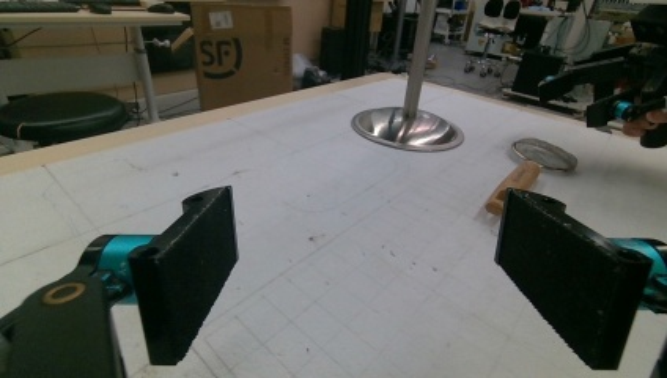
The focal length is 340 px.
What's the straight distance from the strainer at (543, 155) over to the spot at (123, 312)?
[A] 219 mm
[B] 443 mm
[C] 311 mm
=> [B] 443 mm
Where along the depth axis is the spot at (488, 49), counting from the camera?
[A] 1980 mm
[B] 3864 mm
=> [B] 3864 mm
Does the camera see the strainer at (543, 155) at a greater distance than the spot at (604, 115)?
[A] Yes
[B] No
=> [A] Yes
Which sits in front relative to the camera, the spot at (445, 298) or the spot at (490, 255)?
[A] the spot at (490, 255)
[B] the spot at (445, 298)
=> [B] the spot at (445, 298)
